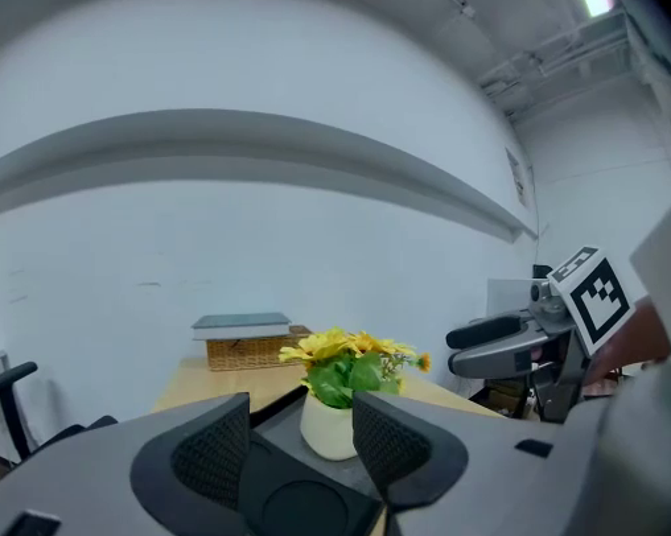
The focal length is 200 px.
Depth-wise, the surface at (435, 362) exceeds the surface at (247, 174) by thirty-eight centimetres.
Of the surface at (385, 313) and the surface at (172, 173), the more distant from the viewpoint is the surface at (385, 313).
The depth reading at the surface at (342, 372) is twenty-three centimetres.
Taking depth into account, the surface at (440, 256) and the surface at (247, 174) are ninety-eight centimetres apart.
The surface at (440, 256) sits one hundred four centimetres from the camera.
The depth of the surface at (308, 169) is seventy-two centimetres.
